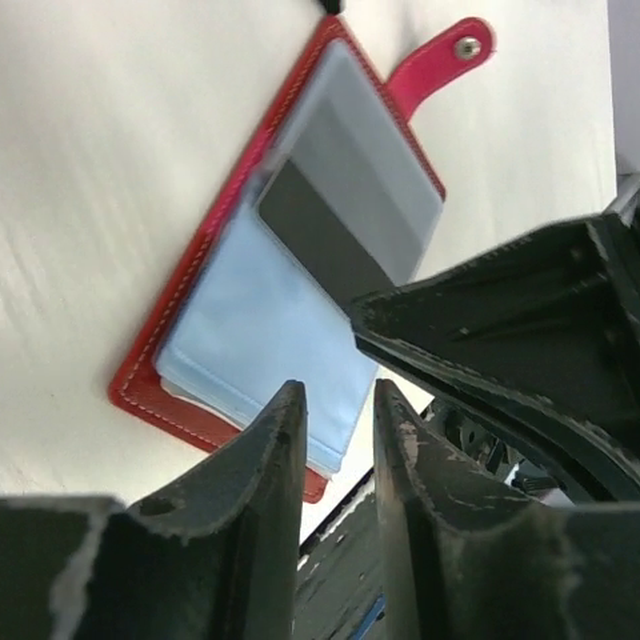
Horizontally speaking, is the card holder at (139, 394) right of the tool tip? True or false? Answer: False
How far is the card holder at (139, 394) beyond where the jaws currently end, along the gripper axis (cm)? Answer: 1.0 centimeters
